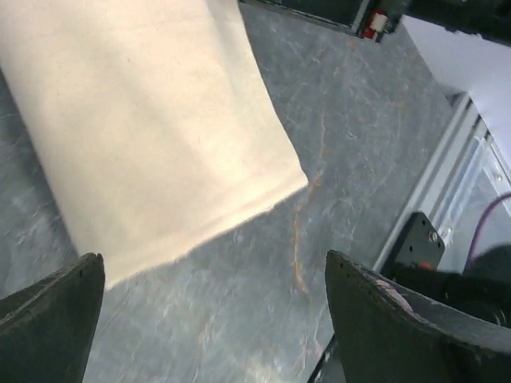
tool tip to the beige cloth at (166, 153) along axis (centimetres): 11.0
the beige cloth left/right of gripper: left
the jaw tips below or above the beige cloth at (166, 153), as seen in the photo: below
